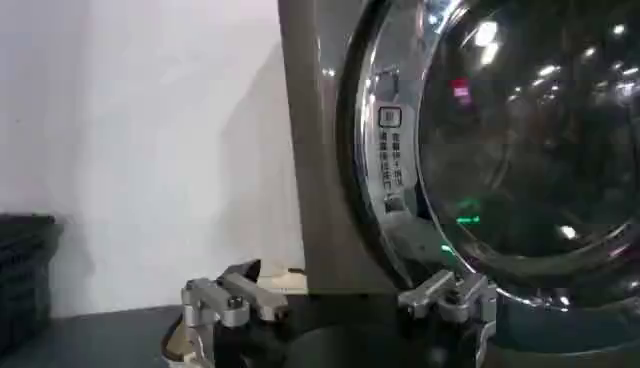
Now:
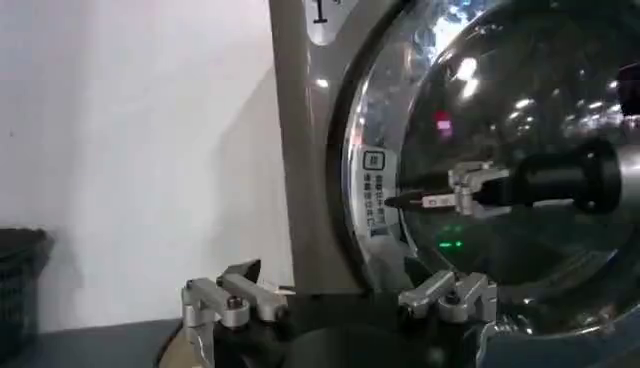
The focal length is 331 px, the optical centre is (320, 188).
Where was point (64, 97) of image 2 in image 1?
[69, 81]
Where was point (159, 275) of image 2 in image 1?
[168, 261]
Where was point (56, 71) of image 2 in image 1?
[60, 55]
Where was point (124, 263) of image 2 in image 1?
[133, 249]
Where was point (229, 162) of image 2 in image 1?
[236, 146]
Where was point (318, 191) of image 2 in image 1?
[328, 162]
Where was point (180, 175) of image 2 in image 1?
[187, 160]
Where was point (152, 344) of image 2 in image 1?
[162, 329]
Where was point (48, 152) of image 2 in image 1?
[55, 137]
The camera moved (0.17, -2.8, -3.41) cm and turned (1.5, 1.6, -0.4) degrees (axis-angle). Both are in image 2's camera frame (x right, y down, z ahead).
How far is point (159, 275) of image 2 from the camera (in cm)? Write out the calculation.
Match in image 1: (168, 261)
Lens distortion: small
With the camera's turn undone = (168, 261) rotated by (-1.5, -1.6, 0.4) degrees = (155, 270)
Shift in y = 270 - 275 = -5 px, too small to triangulate
Depth ≈ 128.4 cm
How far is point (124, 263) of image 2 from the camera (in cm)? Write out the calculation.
Match in image 1: (133, 249)
Lens distortion: small
With the camera's turn undone = (133, 249) rotated by (-1.5, -1.6, 0.4) degrees = (119, 258)
Shift in x = 119 - 124 = -5 px, too small to triangulate
Depth ≈ 127.3 cm
